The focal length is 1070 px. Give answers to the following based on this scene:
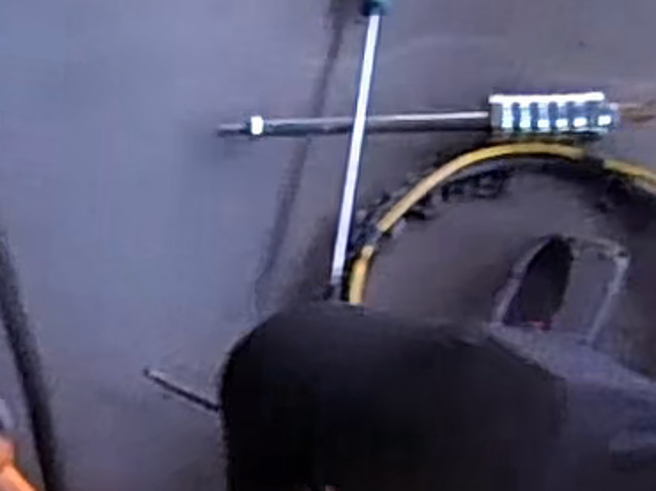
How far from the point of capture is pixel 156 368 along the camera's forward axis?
0.861 metres

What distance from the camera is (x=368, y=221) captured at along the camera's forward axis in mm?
933

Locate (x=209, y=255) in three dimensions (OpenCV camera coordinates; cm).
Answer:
(-10.2, 0.8, 91.4)

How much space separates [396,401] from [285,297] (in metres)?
0.327

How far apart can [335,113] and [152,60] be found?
7.37 inches

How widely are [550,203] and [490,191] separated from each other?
0.052 meters

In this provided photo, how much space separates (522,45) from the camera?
1.060 metres

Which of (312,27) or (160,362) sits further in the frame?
(312,27)

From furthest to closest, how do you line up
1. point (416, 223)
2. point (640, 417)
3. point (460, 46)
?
point (460, 46)
point (416, 223)
point (640, 417)

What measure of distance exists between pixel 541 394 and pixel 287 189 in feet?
1.414

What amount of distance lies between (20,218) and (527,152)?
0.450 m

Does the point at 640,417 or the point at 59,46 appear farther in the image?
the point at 59,46

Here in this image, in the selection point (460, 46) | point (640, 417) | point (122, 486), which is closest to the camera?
point (640, 417)

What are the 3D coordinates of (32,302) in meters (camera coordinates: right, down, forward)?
(-0.242, 0.047, 0.857)

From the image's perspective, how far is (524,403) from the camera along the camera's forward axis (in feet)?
1.856

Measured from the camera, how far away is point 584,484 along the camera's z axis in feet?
1.768

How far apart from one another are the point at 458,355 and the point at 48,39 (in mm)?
588

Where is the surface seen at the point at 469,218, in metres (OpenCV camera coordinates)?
(0.122, -0.024, 0.942)

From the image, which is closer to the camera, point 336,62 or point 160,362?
point 160,362

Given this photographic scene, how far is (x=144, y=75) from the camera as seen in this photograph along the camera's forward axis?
3.321ft

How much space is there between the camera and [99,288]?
2.898ft

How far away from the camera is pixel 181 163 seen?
952 mm

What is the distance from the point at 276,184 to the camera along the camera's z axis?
0.952m
